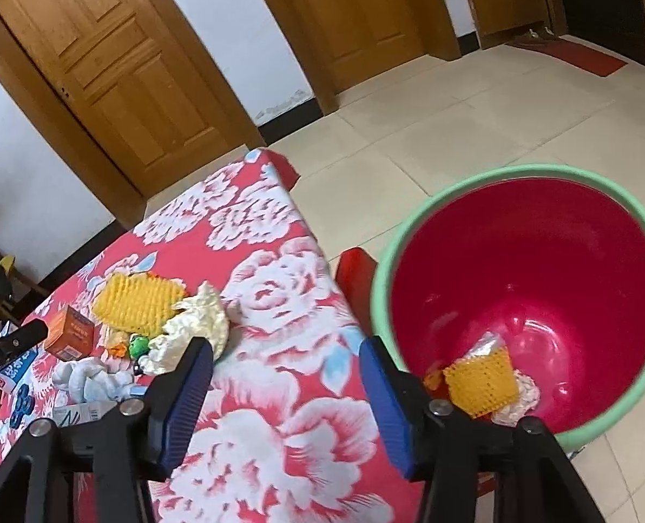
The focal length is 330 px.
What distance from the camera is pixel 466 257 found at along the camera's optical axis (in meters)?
0.335

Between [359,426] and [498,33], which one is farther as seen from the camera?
[498,33]

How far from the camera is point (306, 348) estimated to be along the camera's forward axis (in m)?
0.208

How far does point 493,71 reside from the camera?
1.414m

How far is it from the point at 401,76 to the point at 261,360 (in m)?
1.957

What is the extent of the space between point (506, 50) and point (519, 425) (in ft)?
7.497

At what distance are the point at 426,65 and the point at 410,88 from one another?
348 mm

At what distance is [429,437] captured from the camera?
0.072 meters

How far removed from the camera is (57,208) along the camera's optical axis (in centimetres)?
149.8

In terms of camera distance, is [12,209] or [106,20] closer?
[106,20]

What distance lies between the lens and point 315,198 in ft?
4.150

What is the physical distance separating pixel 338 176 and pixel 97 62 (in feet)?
4.895

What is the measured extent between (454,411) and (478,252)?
0.965ft

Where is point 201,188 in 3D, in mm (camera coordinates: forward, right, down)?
(427, -165, -101)

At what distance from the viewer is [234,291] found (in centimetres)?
27.0

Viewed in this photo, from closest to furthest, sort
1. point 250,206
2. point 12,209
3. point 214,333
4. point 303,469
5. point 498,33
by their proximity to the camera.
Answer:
point 303,469
point 214,333
point 250,206
point 12,209
point 498,33

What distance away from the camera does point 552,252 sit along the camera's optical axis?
30.1 centimetres

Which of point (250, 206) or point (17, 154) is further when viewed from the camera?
point (17, 154)

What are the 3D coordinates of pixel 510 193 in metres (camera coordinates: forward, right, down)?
(0.280, 0.184, -0.064)

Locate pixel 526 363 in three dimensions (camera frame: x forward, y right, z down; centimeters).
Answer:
(37.3, 28.0, 13.5)

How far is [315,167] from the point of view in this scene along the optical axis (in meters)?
1.410

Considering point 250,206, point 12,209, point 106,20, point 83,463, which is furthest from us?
point 12,209

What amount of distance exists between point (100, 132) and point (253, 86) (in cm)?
98.4
